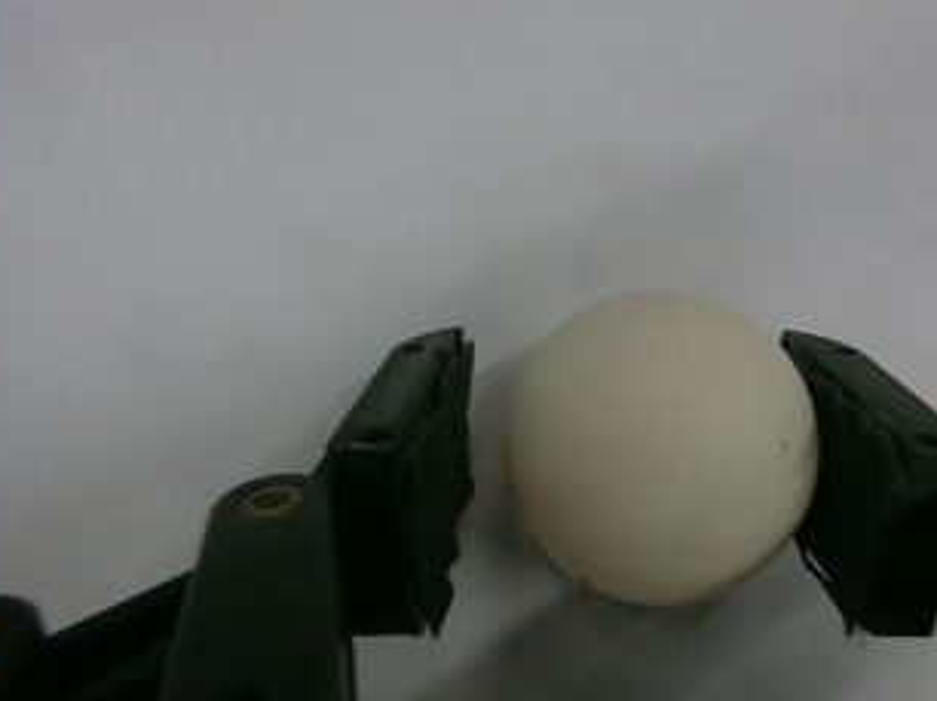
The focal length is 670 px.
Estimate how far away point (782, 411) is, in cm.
7.8
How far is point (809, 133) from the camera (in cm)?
13.2
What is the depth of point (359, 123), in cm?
13.1
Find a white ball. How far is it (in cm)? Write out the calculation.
Position in the image: (662, 430)
Edge pixels: (506, 449), (816, 449)
Apparent span = 816 − 506 = 310 px
True span ≈ 3.7 cm
Depth = focal length × true span / apparent span = 670 × 3.7 / 310 = 8.0 cm
